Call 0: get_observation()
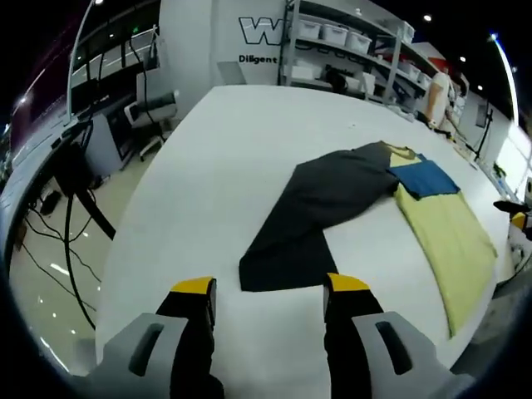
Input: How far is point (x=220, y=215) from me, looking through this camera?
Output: 0.190 metres.
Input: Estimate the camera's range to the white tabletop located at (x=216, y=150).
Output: 0.286 metres.
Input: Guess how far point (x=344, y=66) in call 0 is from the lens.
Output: 2.022 metres.
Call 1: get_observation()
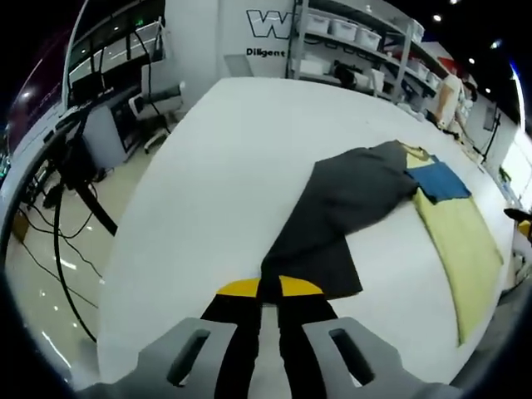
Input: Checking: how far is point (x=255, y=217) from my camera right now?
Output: 0.173 metres.
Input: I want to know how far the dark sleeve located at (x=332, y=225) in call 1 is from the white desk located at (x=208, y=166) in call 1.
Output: 0.170 metres.
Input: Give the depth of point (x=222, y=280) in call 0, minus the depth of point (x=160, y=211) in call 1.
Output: -0.029 metres.
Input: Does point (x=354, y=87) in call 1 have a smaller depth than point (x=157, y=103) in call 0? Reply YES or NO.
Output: NO.
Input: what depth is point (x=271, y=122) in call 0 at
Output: 0.394 metres.
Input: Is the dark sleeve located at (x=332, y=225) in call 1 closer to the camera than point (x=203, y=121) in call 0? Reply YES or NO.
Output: YES.
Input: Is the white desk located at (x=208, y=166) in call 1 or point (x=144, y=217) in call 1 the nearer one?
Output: Point (x=144, y=217) in call 1.
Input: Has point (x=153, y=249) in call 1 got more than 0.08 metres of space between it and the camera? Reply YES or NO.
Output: YES.
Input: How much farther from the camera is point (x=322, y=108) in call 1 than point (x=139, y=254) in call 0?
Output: 0.301 metres.
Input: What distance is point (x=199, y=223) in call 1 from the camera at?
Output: 0.163 metres.
